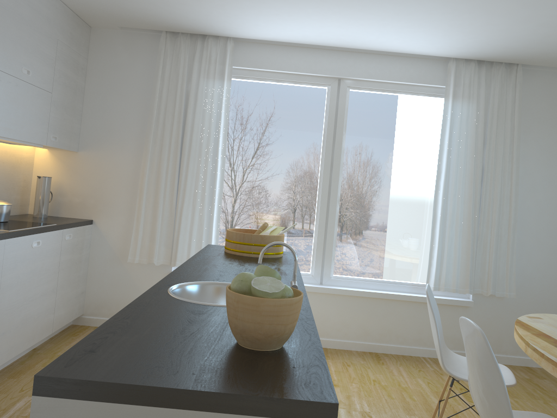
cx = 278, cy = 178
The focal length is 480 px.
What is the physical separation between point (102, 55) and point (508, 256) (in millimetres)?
4096

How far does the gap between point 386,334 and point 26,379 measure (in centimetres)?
288

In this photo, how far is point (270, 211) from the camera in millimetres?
4469

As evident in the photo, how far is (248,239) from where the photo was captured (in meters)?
2.92

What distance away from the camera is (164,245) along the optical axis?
428 centimetres

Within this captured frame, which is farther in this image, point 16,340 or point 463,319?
point 16,340

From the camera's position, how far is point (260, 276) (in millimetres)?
1249

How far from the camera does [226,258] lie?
2758 mm

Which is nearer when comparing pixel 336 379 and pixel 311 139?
pixel 336 379

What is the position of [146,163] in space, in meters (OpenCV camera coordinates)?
(-1.18, -0.14, 4.31)

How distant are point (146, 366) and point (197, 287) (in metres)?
0.93

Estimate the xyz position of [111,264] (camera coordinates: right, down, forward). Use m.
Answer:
(-1.51, 0.77, 4.36)

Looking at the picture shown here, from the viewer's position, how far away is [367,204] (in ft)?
14.7

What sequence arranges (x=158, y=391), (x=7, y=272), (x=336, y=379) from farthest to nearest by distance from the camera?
(x=336, y=379) > (x=7, y=272) > (x=158, y=391)

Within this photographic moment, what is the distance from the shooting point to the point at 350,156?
14.7 ft

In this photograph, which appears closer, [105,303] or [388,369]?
[388,369]

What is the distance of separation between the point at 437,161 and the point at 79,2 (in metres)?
3.37

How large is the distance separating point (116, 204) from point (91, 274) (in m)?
0.67

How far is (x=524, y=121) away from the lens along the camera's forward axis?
14.5 ft

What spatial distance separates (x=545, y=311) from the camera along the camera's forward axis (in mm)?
4357

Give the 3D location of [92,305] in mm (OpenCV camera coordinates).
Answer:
(-1677, 1141, 4347)

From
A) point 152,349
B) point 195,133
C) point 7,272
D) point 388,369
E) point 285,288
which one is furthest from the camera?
point 195,133

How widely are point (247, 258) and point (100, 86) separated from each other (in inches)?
99.1
